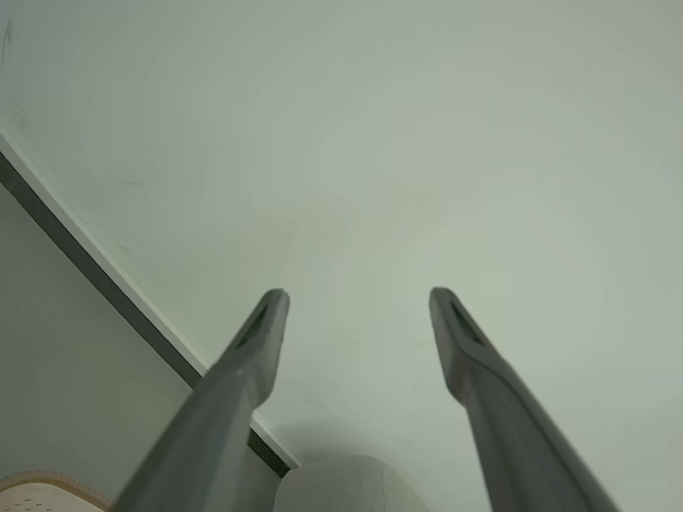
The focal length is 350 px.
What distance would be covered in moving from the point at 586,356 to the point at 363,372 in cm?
48.7

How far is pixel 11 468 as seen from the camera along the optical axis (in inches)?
15.98

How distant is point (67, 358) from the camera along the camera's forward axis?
0.542 meters

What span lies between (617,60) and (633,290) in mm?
427

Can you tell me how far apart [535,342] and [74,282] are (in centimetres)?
90.2

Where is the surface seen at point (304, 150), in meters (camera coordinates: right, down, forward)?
(-0.059, -0.168, 0.558)

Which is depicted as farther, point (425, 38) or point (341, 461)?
point (341, 461)

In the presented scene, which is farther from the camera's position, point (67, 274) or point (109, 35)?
point (67, 274)

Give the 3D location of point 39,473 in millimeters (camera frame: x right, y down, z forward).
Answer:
(-299, 215, 320)

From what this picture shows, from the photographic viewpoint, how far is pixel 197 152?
559 mm

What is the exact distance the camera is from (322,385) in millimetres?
750

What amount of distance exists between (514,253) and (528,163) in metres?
0.160

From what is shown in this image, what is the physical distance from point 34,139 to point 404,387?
2.685 ft

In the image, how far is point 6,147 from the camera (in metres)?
0.543

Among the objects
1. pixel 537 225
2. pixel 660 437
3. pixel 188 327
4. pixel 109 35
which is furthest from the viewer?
pixel 660 437

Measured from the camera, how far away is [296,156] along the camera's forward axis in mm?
561

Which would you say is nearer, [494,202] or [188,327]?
[494,202]

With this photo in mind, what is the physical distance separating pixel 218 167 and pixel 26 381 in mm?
419

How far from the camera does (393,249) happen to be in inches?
24.57

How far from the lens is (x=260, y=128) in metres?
0.544

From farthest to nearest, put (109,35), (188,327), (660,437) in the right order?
1. (660,437)
2. (188,327)
3. (109,35)

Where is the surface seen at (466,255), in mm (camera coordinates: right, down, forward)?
(229, -1, 628)

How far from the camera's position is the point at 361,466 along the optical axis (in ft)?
2.149
